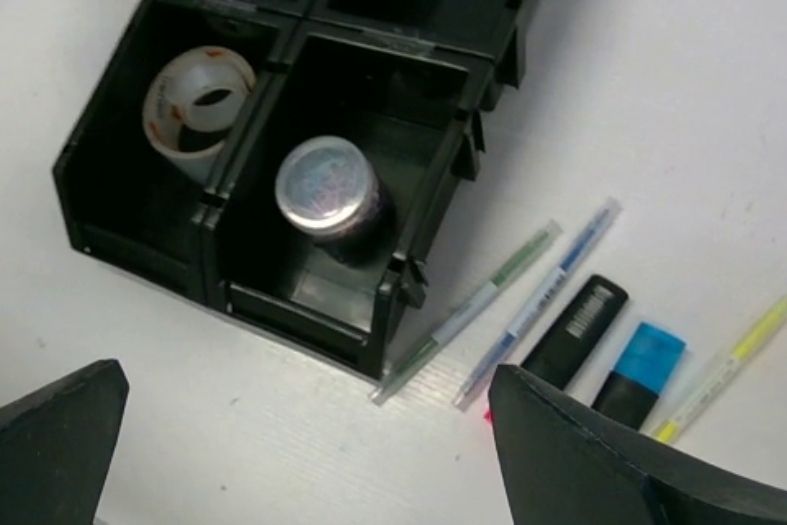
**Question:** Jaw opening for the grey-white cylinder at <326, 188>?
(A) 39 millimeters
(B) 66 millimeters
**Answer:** B

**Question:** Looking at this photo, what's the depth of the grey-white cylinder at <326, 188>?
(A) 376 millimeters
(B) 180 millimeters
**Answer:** A

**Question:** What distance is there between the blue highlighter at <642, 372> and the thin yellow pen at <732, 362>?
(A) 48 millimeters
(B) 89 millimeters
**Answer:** A

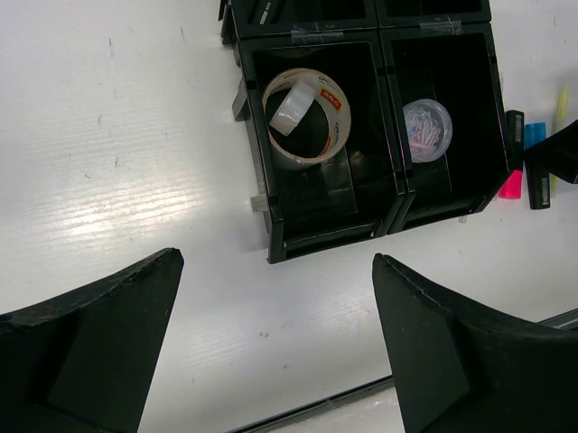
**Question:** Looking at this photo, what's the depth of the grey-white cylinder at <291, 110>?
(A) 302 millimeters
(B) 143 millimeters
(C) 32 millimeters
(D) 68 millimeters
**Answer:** A

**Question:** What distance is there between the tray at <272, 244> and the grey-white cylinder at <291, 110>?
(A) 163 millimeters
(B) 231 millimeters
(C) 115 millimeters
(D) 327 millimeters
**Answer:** C

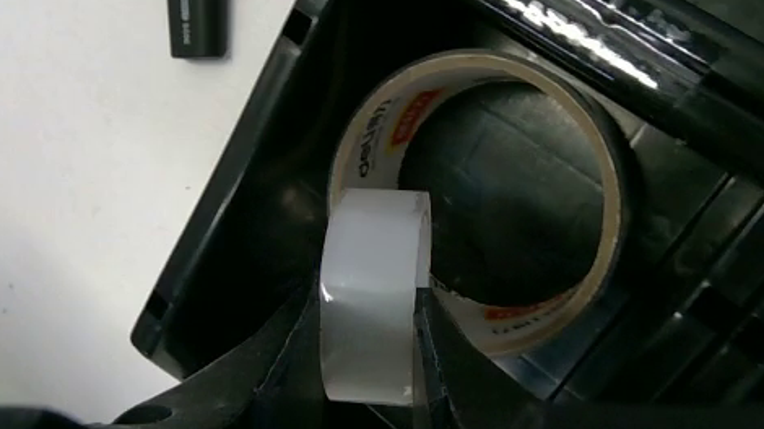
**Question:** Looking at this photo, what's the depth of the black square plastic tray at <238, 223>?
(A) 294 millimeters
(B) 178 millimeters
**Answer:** B

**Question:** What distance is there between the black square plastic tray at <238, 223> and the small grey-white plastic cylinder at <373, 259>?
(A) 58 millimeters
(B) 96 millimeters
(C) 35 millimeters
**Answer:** A

